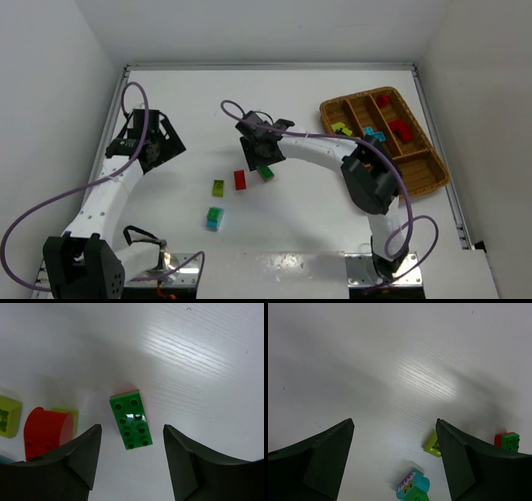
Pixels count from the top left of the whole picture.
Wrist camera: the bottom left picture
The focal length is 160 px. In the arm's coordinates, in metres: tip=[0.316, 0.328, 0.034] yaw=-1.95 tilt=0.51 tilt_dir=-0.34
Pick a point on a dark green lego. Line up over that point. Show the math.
Dark green lego: at (130, 418)
Going straight down, the gripper lands at: (132, 418)
Offset right in the picture ≈ -0.002 m
Offset up in the picture ≈ -0.001 m
Picture right, in the arm's axes = (cos(yaw), sin(yaw)) = (cos(-1.95), sin(-1.95)) = (-0.370, -0.929)
Picture up, in the arm's axes = (-sin(yaw), cos(yaw)) = (0.929, -0.370)
Move = offset right × picture right + offset up × picture up = -0.002 × (-0.370, -0.929) + (-0.001) × (0.929, -0.370) = (0.000, 0.002) m
Target = tip + move = (0.316, 0.328) + (0.000, 0.002) = (0.316, 0.330) m
Length of the move = √(0.000² + 0.002²) = 0.002 m
Lined up before the move (within 0.02 m)? 0.002 < 0.02, so yes
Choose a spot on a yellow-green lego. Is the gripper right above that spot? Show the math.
Yellow-green lego: at (8, 416)
Going straight down, the gripper lands at: (132, 418)
Offset right in the picture ≈ -0.134 m
Offset up in the picture ≈ -0.002 m
Picture right, in the arm's axes = (cos(yaw), sin(yaw)) = (cos(-1.95), sin(-1.95)) = (-0.370, -0.929)
Picture up, in the arm's axes = (-sin(yaw), cos(yaw)) = (0.929, -0.370)
Move = offset right × picture right + offset up × picture up = -0.134 × (-0.370, -0.929) + (-0.002) × (0.929, -0.370) = (0.048, 0.125) m
Target = tip + move = (0.316, 0.328) + (0.048, 0.125) = (0.364, 0.453) m
Length of the move = √(0.048² + 0.125²) = 0.134 m
Lined up (within 0.02 m)? 0.134 ≥ 0.02, so no
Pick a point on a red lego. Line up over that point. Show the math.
Red lego: at (47, 430)
Going straight down, the gripper lands at: (132, 418)
Offset right in the picture ≈ -0.075 m
Offset up in the picture ≈ -0.001 m
Picture right, in the arm's axes = (cos(yaw), sin(yaw)) = (cos(-1.95), sin(-1.95)) = (-0.370, -0.929)
Picture up, in the arm's axes = (-sin(yaw), cos(yaw)) = (0.929, -0.370)
Move = offset right × picture right + offset up × picture up = -0.075 × (-0.370, -0.929) + (-0.001) × (0.929, -0.370) = (0.027, 0.070) m
Target = tip + move = (0.316, 0.328) + (0.027, 0.070) = (0.343, 0.398) m
Length of the move = √(0.027² + 0.070²) = 0.075 m
Lined up before the move (within 0.02 m)? 0.075 ≥ 0.02, so no
